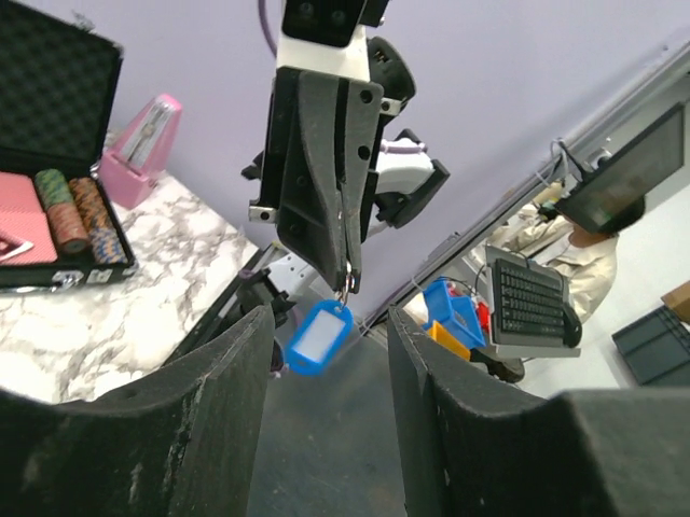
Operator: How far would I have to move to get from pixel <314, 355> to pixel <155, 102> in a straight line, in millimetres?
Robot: 648 mm.
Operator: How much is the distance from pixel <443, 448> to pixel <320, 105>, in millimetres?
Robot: 206 mm.
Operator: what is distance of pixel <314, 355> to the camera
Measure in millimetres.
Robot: 199 mm.
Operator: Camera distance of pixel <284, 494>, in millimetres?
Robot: 610 mm.
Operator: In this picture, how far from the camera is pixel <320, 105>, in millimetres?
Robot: 233 mm.
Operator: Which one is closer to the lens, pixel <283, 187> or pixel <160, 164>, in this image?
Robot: Pixel <283, 187>.
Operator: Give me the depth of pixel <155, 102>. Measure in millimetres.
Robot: 686 mm.
